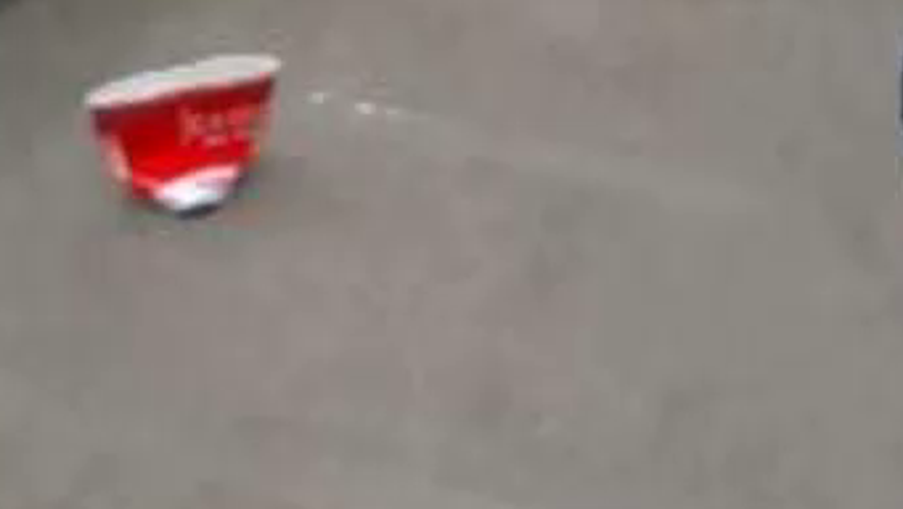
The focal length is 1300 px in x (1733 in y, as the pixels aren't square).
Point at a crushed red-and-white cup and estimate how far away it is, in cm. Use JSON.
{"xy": [184, 128], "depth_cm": 103.3}
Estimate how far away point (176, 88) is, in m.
1.027
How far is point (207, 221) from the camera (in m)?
1.031
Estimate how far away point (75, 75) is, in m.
1.250
